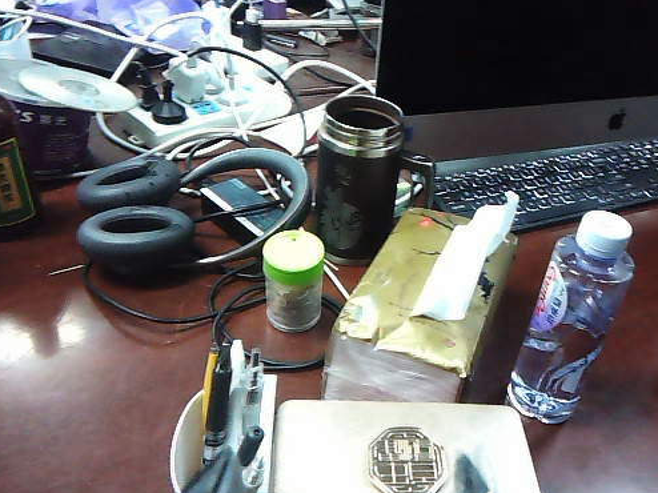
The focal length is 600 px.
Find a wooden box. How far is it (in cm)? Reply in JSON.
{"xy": [405, 471], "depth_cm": 33.3}
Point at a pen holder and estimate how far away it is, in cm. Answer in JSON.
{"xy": [184, 445], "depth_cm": 32.8}
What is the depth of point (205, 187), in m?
0.65
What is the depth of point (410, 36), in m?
0.58
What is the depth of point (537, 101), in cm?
68.7
